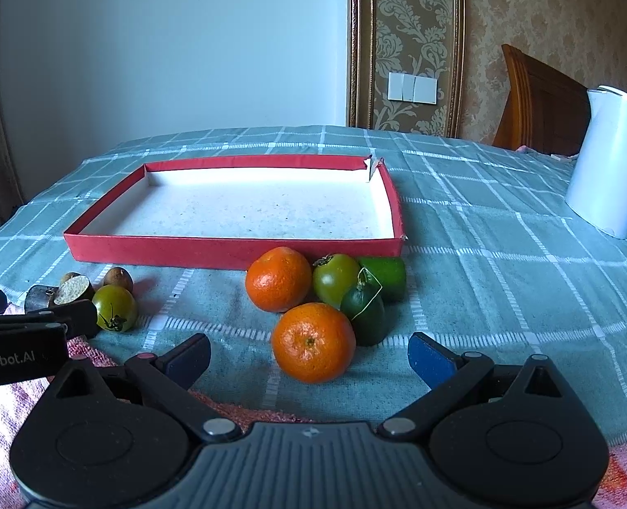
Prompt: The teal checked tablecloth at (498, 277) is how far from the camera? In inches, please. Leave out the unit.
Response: 9.3

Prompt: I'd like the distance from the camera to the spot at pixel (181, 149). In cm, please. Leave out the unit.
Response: 55.3

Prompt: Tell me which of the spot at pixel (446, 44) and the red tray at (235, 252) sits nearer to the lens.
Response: red tray at (235, 252)

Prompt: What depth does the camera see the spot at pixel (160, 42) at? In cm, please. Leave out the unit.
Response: 67.2

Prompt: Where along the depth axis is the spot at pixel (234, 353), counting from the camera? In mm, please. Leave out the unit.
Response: 177

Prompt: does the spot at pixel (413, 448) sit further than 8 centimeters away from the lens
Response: No.

